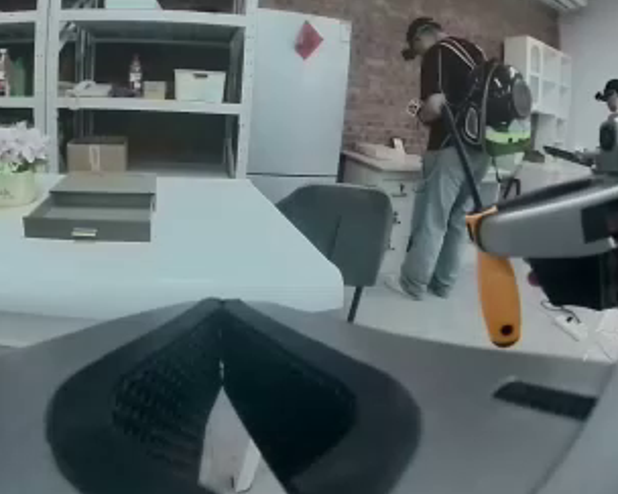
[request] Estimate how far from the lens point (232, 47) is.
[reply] 62.5 in
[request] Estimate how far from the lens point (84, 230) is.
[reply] 16.8 in
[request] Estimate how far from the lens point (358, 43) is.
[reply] 79.5 in
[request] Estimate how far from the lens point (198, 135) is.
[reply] 72.8 in
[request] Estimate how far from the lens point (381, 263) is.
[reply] 46.5 in
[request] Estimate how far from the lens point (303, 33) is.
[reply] 51.0 in
